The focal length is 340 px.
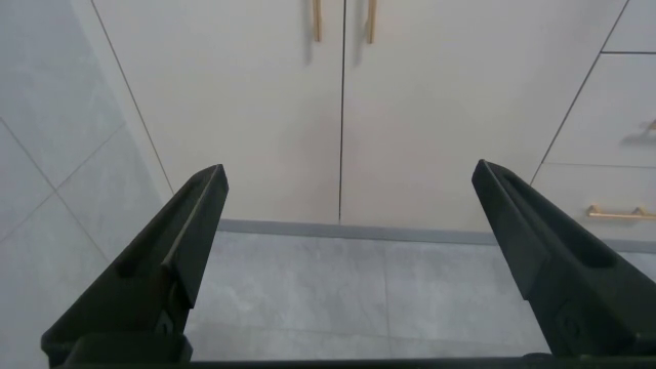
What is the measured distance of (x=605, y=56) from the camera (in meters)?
0.53

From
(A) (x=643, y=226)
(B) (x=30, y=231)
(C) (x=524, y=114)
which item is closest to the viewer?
(B) (x=30, y=231)

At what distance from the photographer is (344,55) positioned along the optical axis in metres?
0.55

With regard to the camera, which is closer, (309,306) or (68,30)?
(68,30)

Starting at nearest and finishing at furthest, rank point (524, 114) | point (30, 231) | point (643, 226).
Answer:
point (30, 231) < point (524, 114) < point (643, 226)

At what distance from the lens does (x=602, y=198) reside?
744 millimetres

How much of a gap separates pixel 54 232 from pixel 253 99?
381mm

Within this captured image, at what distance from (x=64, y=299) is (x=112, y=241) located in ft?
0.43

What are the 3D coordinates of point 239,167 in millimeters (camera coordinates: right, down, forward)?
(-184, -45, 737)

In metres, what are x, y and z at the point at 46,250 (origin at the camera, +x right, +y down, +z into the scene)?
(-0.416, 0.095, 0.502)

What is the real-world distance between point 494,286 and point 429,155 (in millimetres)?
419

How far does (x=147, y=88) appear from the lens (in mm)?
610

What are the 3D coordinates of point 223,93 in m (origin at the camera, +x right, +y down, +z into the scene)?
(-0.181, -0.173, 0.612)

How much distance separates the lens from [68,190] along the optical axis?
530mm

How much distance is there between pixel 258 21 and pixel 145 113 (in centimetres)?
29.9

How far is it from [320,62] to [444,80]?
21.4cm

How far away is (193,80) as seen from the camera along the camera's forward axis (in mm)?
595

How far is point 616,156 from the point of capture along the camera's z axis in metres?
0.66

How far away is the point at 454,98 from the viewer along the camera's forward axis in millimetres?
593

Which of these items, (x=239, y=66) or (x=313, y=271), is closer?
(x=239, y=66)

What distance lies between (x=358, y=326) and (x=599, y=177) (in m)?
0.62

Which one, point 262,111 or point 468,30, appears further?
point 262,111

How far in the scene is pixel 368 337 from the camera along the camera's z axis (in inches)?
30.26
